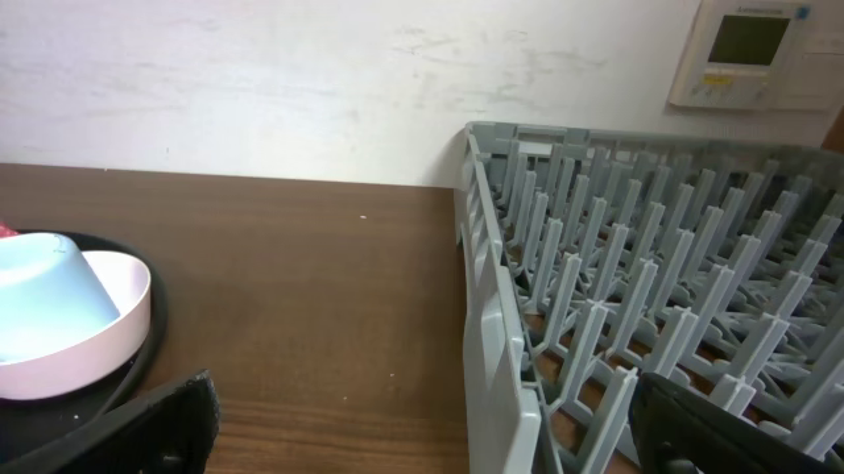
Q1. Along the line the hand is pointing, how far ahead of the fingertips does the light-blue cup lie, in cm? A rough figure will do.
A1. ~15 centimetres

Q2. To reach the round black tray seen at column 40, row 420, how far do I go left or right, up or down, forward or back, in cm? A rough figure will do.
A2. 24 centimetres left, 14 centimetres down, 12 centimetres forward

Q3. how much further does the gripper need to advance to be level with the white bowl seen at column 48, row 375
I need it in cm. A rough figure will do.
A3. ~13 centimetres

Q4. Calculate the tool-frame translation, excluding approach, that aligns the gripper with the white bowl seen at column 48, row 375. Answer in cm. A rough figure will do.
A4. 23 centimetres left, 12 centimetres down

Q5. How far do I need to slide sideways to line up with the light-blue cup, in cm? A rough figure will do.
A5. 23 centimetres left

